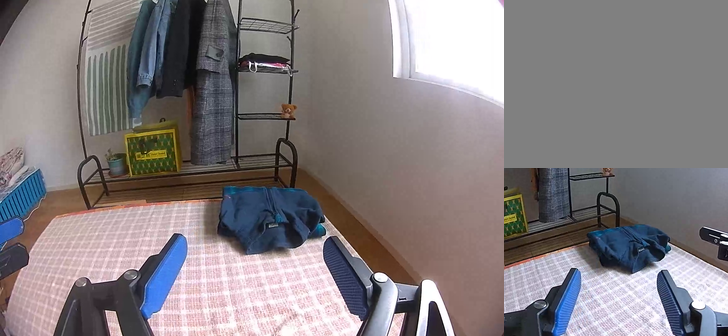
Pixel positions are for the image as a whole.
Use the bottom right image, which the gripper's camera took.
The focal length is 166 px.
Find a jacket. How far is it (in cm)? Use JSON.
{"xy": [630, 246], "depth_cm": 60.6}
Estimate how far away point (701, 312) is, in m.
0.066
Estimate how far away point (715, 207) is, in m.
0.951
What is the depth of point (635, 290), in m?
0.477
